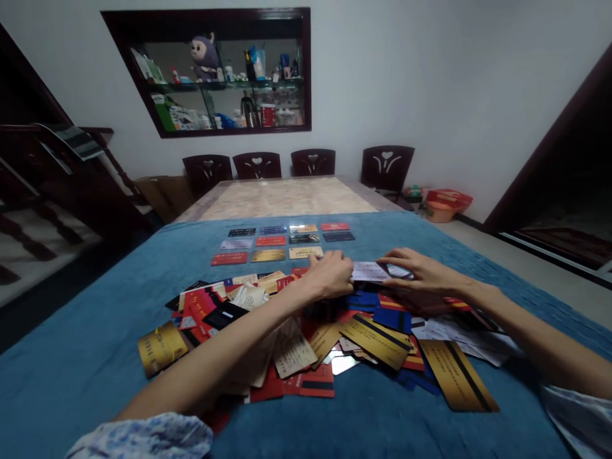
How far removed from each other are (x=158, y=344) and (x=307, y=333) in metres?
0.230

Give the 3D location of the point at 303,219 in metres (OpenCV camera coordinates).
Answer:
(-0.011, -0.047, 0.732)

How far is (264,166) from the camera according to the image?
1.803 meters

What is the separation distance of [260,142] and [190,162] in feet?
2.304

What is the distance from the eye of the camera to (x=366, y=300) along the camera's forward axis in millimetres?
361

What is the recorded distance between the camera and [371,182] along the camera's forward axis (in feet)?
6.335

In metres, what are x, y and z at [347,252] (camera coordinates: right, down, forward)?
(0.105, 0.081, 0.525)

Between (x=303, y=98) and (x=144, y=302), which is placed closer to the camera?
(x=144, y=302)

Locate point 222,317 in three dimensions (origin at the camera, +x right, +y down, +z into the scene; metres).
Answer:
(-0.142, 0.199, 0.330)

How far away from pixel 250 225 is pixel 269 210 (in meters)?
0.183

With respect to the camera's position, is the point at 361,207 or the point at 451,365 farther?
the point at 361,207

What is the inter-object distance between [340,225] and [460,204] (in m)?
2.063

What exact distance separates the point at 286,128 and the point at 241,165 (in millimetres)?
601

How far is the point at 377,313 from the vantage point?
334 mm

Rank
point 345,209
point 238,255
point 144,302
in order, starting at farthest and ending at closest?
point 345,209 → point 238,255 → point 144,302

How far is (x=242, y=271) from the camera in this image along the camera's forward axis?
1.513 feet

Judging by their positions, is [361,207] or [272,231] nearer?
[272,231]

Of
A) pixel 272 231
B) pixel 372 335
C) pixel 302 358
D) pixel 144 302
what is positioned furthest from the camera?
pixel 272 231

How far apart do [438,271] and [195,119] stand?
2.146m

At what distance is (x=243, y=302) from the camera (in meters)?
0.362

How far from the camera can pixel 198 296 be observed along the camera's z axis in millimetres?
385

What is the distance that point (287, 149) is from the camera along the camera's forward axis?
70.21 inches

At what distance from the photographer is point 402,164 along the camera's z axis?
69.89 inches
